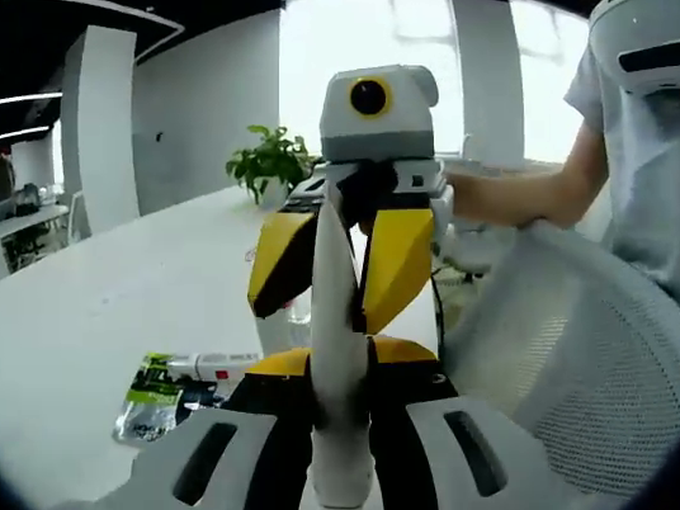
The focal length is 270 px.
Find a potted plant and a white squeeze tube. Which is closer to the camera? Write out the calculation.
Potted plant: at (268, 159), depth ≈ 104.9 cm
White squeeze tube: at (338, 278), depth ≈ 7.5 cm
Depths: 7.5 < 104.9
Closer to the camera: white squeeze tube
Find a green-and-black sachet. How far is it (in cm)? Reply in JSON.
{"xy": [156, 378], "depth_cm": 23.7}
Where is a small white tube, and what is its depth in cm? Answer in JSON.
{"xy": [220, 360], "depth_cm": 25.8}
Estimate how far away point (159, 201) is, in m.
3.079
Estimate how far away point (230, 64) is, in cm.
248.1
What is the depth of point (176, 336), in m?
0.329
